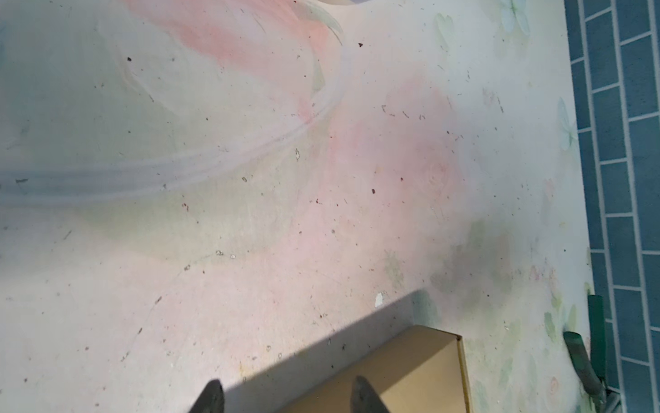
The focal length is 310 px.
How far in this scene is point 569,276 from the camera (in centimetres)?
56.0

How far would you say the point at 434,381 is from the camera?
0.802 ft

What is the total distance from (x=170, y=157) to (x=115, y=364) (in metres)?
0.110

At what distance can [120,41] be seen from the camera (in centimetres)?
15.9

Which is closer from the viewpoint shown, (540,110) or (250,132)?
(250,132)

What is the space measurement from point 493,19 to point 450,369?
0.417m

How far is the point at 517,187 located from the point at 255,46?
397 millimetres

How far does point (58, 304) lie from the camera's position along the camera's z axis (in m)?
0.132

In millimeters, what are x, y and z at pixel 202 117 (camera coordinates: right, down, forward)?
(-82, -53, 186)

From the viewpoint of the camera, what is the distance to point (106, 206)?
0.148 meters

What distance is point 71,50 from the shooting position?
14.4cm

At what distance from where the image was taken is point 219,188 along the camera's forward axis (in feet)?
0.621

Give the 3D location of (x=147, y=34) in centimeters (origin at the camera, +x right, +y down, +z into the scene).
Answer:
(-10.8, -9.5, 16.8)

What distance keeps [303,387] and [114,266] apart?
151 mm

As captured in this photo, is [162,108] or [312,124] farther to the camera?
[312,124]

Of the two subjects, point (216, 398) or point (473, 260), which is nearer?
point (216, 398)

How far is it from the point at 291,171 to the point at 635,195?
2.307 feet

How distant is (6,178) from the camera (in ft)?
0.404

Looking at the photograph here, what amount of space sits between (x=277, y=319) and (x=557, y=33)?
2.190ft

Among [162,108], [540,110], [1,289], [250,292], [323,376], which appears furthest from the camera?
[540,110]

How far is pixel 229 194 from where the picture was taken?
0.193 meters

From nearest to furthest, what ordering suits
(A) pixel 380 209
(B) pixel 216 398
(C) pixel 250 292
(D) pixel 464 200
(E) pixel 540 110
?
(B) pixel 216 398 < (C) pixel 250 292 < (A) pixel 380 209 < (D) pixel 464 200 < (E) pixel 540 110

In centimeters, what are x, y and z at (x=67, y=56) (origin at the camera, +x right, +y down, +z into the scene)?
(-13.7, -7.3, 14.2)
